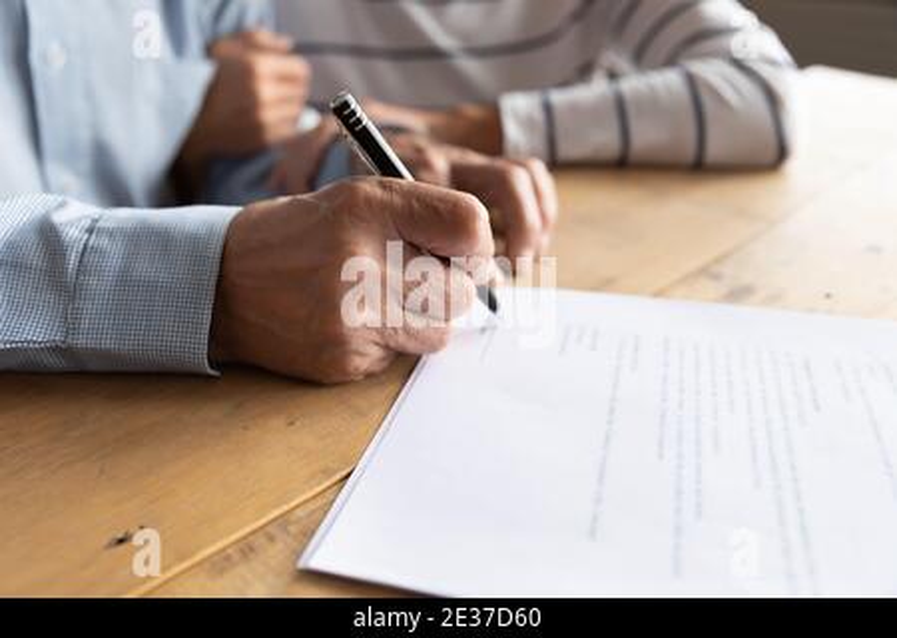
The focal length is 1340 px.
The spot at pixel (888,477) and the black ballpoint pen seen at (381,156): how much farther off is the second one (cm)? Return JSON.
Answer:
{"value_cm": 7.6}
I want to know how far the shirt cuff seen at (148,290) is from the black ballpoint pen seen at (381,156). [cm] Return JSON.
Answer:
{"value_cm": 11.4}
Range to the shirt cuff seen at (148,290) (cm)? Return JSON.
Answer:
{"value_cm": 56.8}
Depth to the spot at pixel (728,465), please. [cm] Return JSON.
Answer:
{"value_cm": 50.4}
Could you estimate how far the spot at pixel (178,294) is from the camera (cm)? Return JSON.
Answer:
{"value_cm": 56.7}
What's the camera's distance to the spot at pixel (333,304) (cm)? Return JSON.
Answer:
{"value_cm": 55.6}
